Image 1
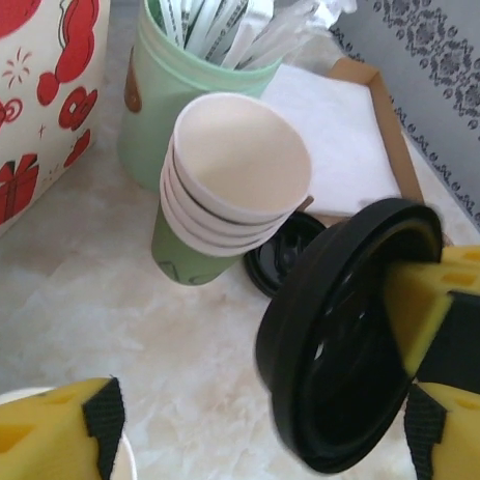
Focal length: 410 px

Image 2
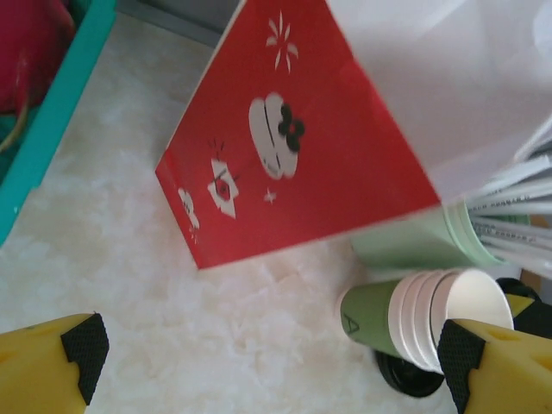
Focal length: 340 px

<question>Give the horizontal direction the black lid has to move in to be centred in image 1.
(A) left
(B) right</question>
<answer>A</answer>
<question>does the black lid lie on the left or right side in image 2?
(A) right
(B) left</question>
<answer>A</answer>
